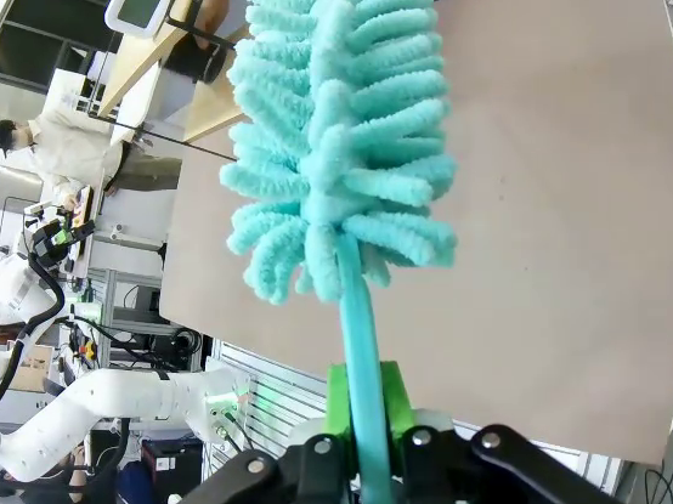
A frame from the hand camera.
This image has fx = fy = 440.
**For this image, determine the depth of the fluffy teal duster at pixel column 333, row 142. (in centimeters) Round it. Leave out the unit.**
13

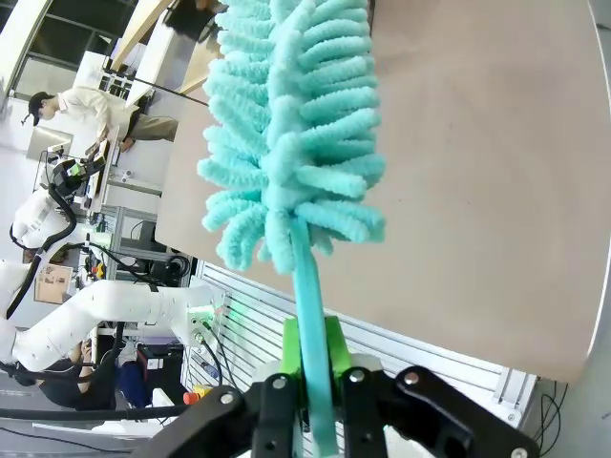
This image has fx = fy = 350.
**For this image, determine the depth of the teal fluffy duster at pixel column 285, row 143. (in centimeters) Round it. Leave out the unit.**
13

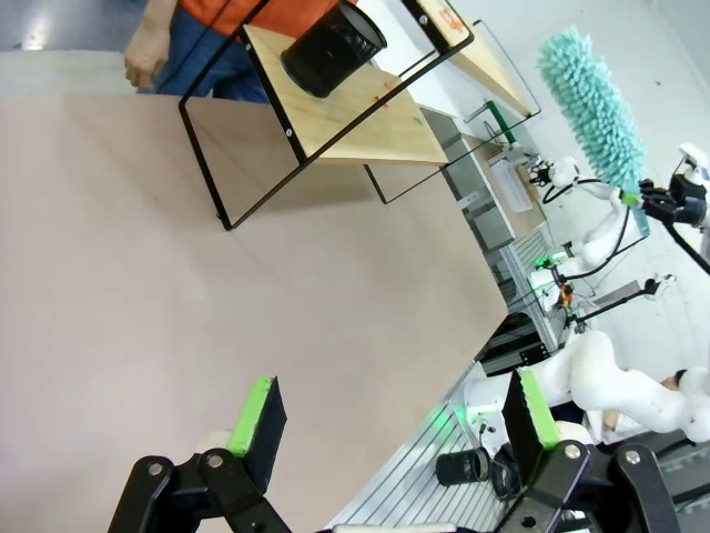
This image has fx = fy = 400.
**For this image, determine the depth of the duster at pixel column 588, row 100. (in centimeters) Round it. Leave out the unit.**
49

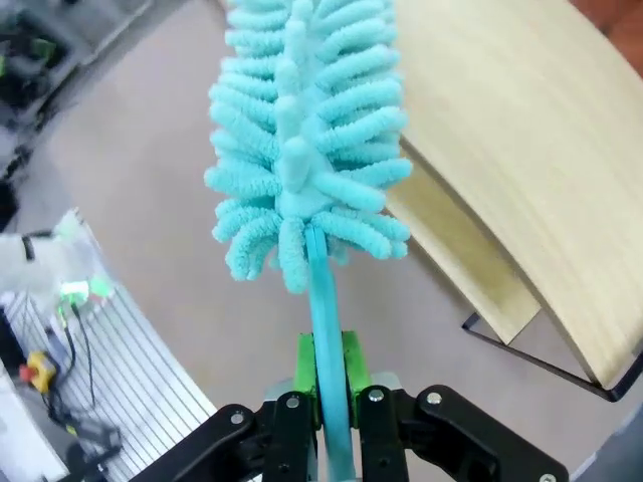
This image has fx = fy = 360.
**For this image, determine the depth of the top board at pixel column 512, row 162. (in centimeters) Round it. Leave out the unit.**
18

